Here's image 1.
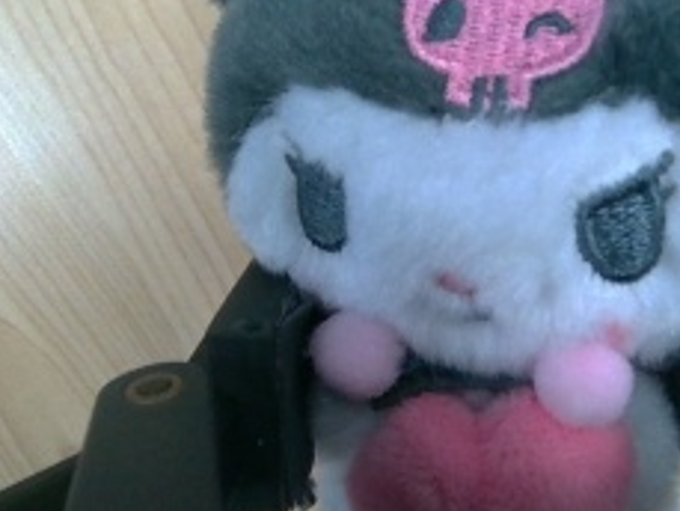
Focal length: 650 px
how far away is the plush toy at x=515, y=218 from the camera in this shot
65 mm

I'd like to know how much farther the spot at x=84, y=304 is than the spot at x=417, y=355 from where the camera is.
131 mm

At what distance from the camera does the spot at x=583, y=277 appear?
66 mm

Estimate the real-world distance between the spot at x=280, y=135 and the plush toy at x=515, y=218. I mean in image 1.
27 mm

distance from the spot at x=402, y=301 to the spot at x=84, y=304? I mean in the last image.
158 mm

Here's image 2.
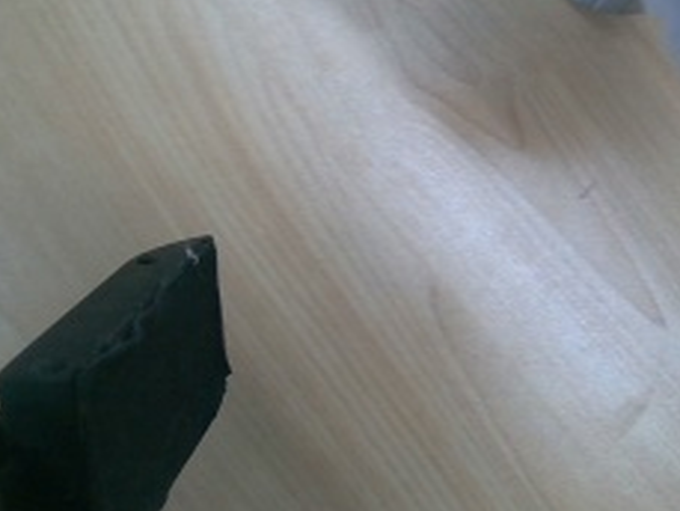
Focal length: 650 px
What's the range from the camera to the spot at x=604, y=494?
193 mm

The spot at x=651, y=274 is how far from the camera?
196 mm

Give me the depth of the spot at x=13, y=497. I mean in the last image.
71 mm

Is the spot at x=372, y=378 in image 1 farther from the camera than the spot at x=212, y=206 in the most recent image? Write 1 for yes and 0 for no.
0

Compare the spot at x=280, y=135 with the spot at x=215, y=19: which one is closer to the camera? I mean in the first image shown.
the spot at x=280, y=135

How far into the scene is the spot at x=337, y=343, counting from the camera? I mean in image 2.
197 mm

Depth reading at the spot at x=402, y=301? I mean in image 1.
73 mm

